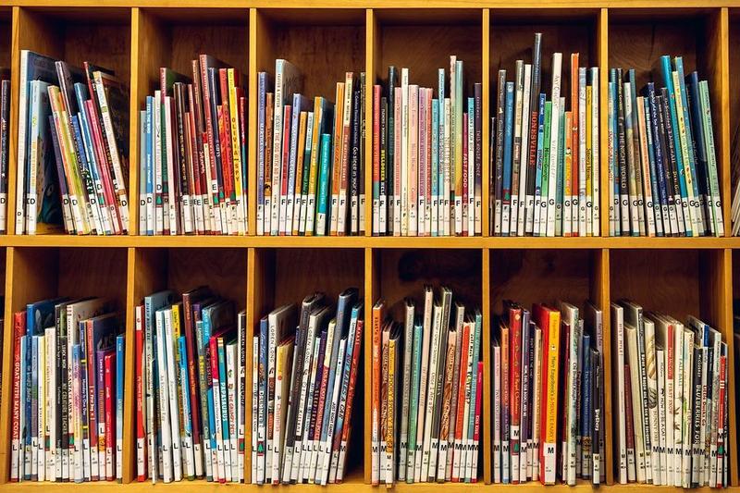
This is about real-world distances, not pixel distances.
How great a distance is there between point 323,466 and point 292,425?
0.39 ft

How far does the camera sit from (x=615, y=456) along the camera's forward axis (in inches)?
56.9

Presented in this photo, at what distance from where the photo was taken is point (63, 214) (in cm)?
154

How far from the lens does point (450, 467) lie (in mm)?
1446

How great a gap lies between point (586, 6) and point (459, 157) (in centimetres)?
45

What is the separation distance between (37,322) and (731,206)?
1.65 metres

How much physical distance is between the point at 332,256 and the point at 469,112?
56 cm

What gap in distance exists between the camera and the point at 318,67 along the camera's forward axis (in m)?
1.74

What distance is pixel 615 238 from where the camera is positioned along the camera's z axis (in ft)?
4.66

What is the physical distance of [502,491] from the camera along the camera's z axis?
4.66 feet

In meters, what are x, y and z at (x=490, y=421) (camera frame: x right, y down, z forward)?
(0.28, 0.41, 1.47)

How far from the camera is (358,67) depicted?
1740 millimetres

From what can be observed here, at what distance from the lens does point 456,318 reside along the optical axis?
1478 millimetres

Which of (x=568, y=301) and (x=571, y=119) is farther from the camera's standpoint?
(x=568, y=301)

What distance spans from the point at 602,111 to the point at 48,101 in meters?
1.31

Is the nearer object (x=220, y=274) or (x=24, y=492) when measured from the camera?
(x=24, y=492)

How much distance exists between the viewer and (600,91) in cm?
143

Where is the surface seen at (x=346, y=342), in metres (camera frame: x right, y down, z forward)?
(-0.05, 0.22, 1.44)

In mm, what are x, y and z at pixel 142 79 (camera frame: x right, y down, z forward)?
(-552, -407, 1518)

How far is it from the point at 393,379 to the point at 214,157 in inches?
26.3

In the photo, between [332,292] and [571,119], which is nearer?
[571,119]
